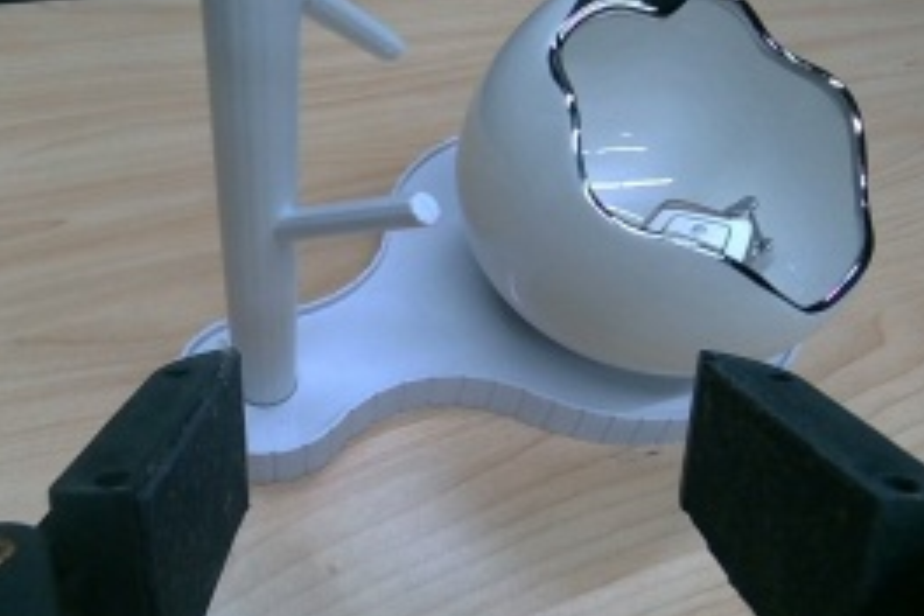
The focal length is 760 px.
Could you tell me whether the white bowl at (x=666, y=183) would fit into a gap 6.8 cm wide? Nope
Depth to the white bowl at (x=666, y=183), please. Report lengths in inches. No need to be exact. About 11 in
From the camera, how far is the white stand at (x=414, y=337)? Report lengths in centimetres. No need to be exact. About 26 cm
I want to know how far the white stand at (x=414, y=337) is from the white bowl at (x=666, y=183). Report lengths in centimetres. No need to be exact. About 11 cm
